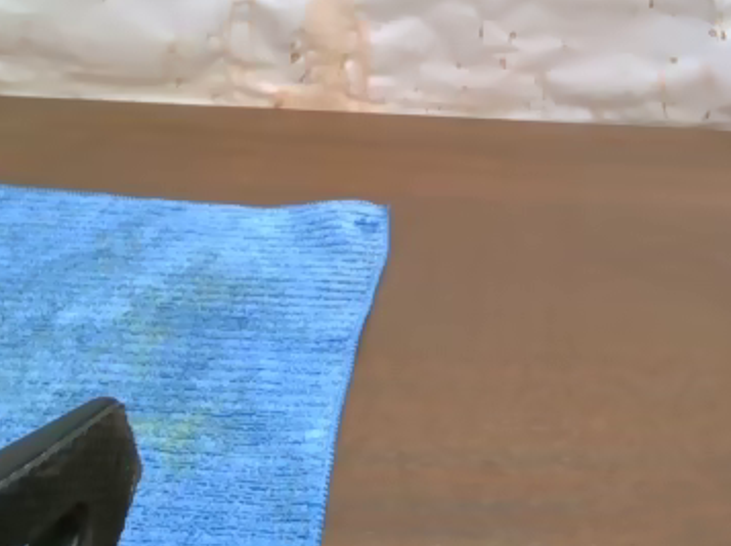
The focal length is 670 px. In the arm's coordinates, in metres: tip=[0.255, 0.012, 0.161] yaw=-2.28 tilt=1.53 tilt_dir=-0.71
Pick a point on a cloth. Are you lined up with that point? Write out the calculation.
Cloth: at (107, 338)
Going straight down, the gripper lands: below the image
Offset right in the image ≈ -0.180 m
Offset up in the image ≈ 0.192 m
Image right, in the arm's axes = (cos(yaw), sin(yaw)) = (cos(-2.28), sin(-2.28)) = (-0.651, -0.759)
Image up, in the arm's axes = (-sin(yaw), cos(yaw)) = (0.759, -0.651)
Move = offset right × image right + offset up × image up = -0.180 × (-0.651, -0.759) + 0.192 × (0.759, -0.651) = (0.263, 0.012) m
Goal = tip + move = (0.255, 0.012) + (0.263, 0.012) = (0.518, 0.024) m
Length of the move = √(0.263² + 0.012²) = 0.263 m
Lined up (within 0.02 m)? 0.263 ≥ 0.02, so no
